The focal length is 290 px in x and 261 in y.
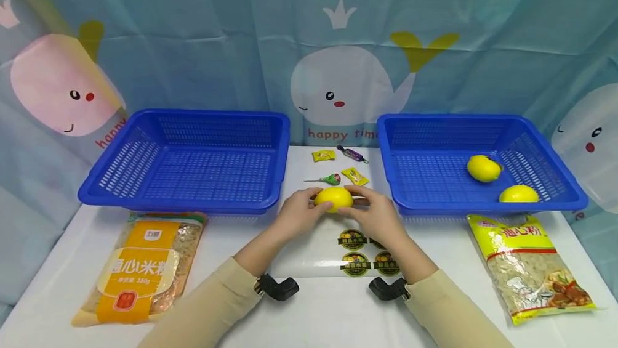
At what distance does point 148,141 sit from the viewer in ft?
2.177

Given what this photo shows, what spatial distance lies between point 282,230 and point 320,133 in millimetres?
318

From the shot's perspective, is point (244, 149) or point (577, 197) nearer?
point (577, 197)

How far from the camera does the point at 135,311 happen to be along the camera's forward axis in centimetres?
45.8

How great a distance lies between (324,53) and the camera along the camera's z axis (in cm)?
50.7

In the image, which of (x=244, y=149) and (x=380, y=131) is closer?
(x=380, y=131)

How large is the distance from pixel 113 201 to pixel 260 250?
0.341m

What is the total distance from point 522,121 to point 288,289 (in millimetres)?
626

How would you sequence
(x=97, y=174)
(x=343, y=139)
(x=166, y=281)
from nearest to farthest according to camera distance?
(x=166, y=281) → (x=97, y=174) → (x=343, y=139)

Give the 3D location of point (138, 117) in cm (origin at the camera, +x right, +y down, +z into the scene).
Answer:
(-37.7, -13.9, 64.1)

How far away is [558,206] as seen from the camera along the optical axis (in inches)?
21.00

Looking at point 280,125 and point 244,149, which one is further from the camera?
point 244,149

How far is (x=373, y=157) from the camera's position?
2.266 ft

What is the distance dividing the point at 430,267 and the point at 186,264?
40.7cm

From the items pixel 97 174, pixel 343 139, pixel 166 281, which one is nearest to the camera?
pixel 166 281

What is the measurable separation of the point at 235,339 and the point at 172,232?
226 millimetres

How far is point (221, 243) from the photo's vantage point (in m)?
0.568

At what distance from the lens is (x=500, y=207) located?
56.2 cm

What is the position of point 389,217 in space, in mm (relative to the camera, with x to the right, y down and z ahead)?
(132, 79, 471)

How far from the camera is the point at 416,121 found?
0.648 metres

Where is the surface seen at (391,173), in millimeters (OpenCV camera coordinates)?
(189, -1, 653)

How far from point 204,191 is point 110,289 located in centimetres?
23.7

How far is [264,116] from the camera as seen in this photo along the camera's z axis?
62.4 centimetres
